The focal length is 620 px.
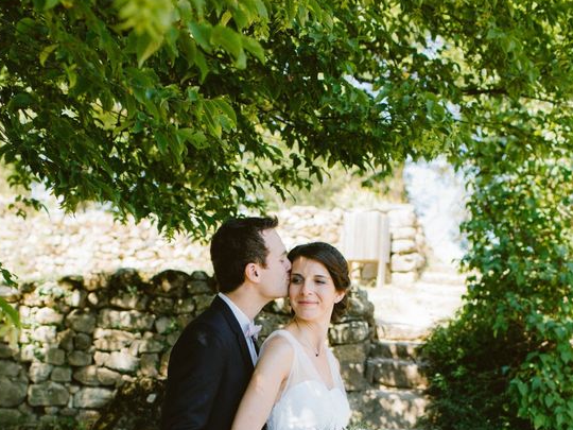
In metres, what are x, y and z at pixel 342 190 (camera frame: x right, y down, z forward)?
(1.99, -0.87, 22.35)

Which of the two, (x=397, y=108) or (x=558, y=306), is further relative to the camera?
(x=558, y=306)

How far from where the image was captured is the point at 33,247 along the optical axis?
534 inches

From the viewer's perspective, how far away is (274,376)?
2560 mm

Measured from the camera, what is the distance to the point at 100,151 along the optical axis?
3.32m

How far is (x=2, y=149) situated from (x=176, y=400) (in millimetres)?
1633

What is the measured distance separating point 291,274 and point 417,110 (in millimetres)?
1358

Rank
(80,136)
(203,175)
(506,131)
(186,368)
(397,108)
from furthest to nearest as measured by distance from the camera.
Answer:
(506,131), (203,175), (397,108), (80,136), (186,368)

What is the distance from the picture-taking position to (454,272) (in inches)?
558

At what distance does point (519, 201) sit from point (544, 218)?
0.94ft

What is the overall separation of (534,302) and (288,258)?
3.84 metres

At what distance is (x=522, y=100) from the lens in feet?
29.3

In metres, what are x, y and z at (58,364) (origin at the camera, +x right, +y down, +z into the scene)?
(-2.87, 1.88, 7.89)

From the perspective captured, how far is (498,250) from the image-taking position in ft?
20.3

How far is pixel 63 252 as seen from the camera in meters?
13.7

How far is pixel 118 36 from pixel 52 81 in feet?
2.75

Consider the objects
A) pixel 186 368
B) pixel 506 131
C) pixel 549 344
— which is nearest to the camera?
pixel 186 368

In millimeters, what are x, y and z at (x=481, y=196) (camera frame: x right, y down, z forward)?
(1995, -185, 6388)

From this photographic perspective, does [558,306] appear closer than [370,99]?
No

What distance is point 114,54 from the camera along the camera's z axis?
1877 millimetres

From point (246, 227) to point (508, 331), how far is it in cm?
506

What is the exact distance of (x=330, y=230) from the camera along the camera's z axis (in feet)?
49.4

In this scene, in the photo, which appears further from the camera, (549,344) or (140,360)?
(140,360)
